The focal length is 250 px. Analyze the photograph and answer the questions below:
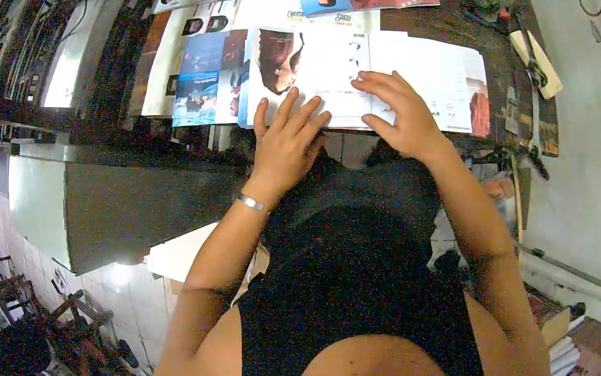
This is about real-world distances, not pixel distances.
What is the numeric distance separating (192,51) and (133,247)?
0.428m

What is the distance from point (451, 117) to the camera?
387 mm

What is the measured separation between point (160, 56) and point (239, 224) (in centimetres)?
40.1

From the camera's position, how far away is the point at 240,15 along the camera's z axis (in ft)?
1.371

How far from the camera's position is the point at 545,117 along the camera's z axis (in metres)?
0.354

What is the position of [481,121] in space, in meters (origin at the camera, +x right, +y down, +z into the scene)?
(0.346, -0.124, 0.382)

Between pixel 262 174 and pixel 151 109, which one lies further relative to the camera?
pixel 151 109

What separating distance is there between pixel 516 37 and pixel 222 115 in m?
0.676

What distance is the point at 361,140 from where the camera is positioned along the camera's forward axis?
39.7 centimetres

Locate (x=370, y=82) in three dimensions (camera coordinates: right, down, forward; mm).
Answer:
(102, -155, 339)

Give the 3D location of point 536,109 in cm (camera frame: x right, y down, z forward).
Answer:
(52.3, -16.8, 35.7)

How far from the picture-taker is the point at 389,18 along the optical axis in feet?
1.281

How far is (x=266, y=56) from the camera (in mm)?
388

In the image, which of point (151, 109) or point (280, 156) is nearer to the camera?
point (280, 156)

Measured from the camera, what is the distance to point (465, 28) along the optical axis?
363 millimetres

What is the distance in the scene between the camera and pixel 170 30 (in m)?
0.427

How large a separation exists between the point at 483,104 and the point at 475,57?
0.334 feet

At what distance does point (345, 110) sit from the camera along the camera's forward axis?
40.3cm

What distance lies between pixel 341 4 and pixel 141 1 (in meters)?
0.501

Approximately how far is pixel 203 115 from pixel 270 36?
0.186 m
